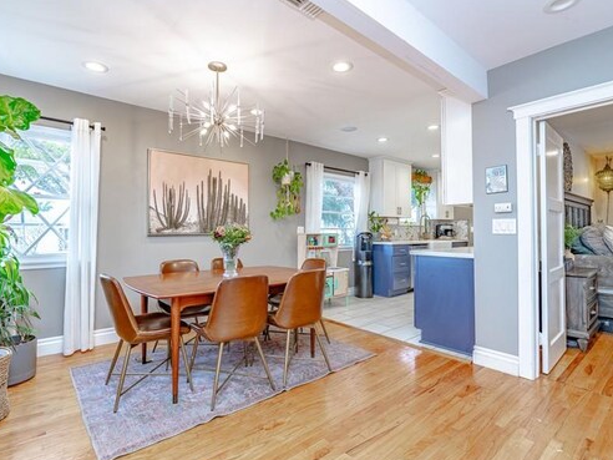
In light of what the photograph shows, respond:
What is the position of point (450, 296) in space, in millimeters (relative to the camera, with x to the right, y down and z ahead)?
(1288, 587, 3098)

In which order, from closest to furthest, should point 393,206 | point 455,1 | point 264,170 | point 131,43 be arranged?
1. point 455,1
2. point 131,43
3. point 264,170
4. point 393,206

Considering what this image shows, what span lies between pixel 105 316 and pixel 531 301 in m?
3.73

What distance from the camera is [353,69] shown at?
2.76 metres

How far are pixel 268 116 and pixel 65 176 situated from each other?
213 centimetres

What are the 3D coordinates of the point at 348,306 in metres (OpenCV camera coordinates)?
(0.60, 1.09, 5.00)

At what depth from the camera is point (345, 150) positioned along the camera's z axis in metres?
5.57

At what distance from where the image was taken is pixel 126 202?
11.5 feet

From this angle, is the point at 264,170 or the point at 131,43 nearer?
the point at 131,43

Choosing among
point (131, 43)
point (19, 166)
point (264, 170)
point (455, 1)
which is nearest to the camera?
point (455, 1)

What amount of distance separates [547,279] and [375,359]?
147 cm

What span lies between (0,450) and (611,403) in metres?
3.48

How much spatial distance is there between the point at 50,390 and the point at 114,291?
102 centimetres

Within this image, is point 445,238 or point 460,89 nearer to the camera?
point 460,89

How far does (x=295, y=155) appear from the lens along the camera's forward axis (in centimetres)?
502

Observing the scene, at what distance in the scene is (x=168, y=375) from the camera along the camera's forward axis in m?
2.56

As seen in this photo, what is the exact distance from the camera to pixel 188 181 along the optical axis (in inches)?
154

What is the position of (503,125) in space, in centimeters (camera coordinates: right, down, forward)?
(153, -81, 266)

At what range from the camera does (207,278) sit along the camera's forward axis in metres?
2.76

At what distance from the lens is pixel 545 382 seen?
8.18 ft

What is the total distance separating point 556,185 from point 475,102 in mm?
989

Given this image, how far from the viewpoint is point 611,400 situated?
222 cm

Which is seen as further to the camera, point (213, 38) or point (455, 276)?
point (455, 276)
